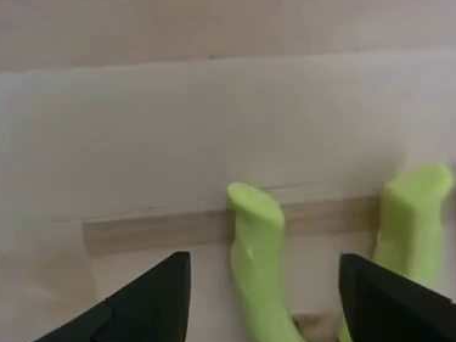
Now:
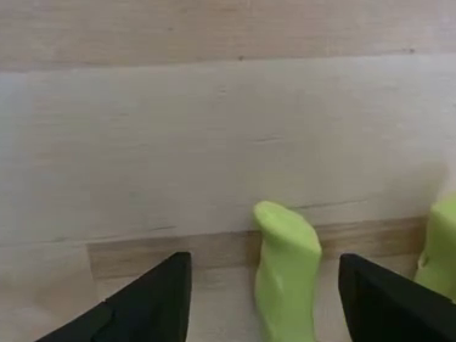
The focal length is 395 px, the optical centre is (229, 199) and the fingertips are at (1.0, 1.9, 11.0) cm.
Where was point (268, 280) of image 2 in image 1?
[242, 255]
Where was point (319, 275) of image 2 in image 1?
[287, 250]
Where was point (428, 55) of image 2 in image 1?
[373, 53]
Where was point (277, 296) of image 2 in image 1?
[248, 266]
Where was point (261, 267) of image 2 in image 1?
[235, 244]
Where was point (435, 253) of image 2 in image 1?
[390, 228]
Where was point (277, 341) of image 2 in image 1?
[254, 312]
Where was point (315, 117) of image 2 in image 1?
[279, 108]
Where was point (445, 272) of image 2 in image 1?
[398, 244]
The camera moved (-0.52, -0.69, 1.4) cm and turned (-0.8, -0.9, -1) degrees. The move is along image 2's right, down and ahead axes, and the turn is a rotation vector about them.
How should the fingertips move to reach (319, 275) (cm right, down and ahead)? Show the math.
Same point in image 1: (287, 250)
Lens distortion: small
With the camera's turn undone = (287, 250) rotated by (0.8, 0.9, 1) degrees = (292, 246)
Shift in y = 246 − 275 = -29 px
Pixels from centre = 246 − 199 = 47 px
Depth = (focal length × move down − pixels from centre × move ahead) / shift = (395 × (-0.69) − 47 × 1.4) / (-29) = (-272.55 − 65.8) / (-29) = -338.35 / (-29) = 11.7 cm
Right of the camera = (x − centre x) × depth / focal length = (319 − 229) × 11.7 / 395 = 2.7 cm
Down from the camera = (y − centre y) × depth / focal length = (275 − 199) × 11.7 / 395 = 2.3 cm
Offset = (right, down, depth) − fingertips = (2.7, 2.3, 11.7) − (1.0, 1.9, 11.0) = (1.7, 0.4, 0.7) cm
Between the fingers? maybe
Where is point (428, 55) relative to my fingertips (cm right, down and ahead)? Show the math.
Same point in image 1: (373, 53)
Lens distortion: small
With the camera's turn undone = (373, 53) rotated by (0.8, 0.9, 1) degrees = (383, 48)
Shift in x = 383 − 428 = -45 px
Pixels from centre = 383 − 229 = 154 px
Depth = (focal length × move right − pixels from centre × move ahead) / shift = (395 × (-0.52) − 154 × 1.4) / (-45) = (-205.4 − 215.6) / (-45) = -421 / (-45) = 9.4 cm
Right of the camera = (x − centre x) × depth / focal length = (428 − 229) × 9.4 / 395 = 4.7 cm
Down from the camera = (y − centre y) × depth / focal length = (55 − 199) × 9.4 / 395 = -3.4 cm
Offset = (right, down, depth) − fingertips = (4.7, -3.4, 9.4) − (1.0, 1.9, 11.0) = (3.7, -5.3, -1.6) cm
Between the fingers? no
